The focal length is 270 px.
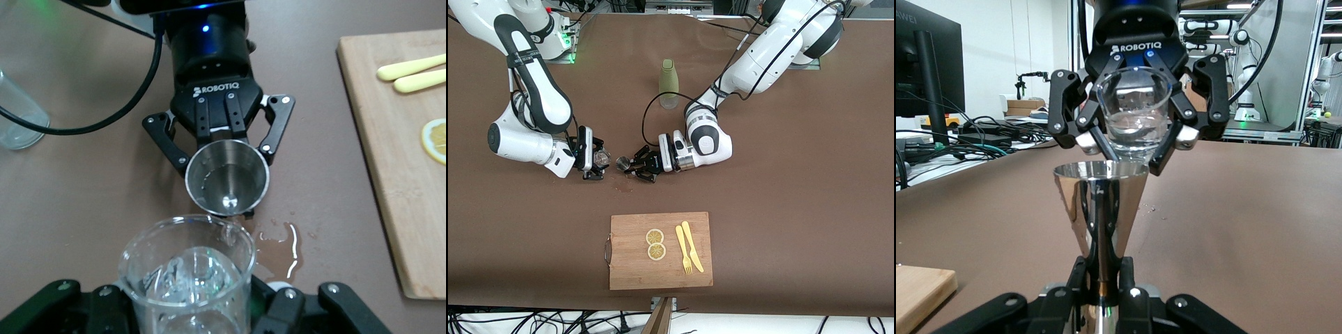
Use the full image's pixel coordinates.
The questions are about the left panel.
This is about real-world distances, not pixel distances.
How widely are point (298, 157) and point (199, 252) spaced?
201 mm

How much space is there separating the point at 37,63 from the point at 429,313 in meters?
0.612

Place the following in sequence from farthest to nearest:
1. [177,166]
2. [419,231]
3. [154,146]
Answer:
1. [154,146]
2. [419,231]
3. [177,166]

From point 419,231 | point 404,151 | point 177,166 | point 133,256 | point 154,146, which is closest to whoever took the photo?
point 133,256

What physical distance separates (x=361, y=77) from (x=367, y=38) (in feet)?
0.253

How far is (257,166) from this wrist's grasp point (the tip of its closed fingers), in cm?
7.0

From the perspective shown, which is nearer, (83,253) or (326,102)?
(83,253)

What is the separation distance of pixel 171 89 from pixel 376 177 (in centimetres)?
28.3

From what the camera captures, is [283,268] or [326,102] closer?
[283,268]

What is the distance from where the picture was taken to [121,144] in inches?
13.64

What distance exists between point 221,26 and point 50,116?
0.987 ft

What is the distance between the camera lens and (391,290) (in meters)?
0.238

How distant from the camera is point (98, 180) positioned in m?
0.325

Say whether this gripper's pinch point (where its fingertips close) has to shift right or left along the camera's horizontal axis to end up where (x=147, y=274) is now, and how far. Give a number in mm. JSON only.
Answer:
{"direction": "left", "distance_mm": 28}

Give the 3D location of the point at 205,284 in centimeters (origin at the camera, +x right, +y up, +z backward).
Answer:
(-0.9, -5.4, -12.5)

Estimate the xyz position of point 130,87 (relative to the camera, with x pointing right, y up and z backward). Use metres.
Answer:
(-0.139, 0.119, -0.395)

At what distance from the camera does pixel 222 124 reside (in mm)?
198

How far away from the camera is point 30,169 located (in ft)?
1.124

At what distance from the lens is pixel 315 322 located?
0.310ft

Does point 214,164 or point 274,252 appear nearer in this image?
point 214,164

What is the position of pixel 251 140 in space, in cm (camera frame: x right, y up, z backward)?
(3.2, 3.4, -33.0)

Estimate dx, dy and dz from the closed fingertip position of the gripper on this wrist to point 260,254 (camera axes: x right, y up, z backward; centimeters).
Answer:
(4.6, -2.5, -10.1)

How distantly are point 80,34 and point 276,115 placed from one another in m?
0.445

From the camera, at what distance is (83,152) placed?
1.139 feet

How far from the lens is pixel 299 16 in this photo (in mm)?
432

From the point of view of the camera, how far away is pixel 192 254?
0.145 m

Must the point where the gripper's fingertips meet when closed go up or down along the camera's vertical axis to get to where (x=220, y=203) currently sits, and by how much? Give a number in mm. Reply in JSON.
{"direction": "up", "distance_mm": 36}
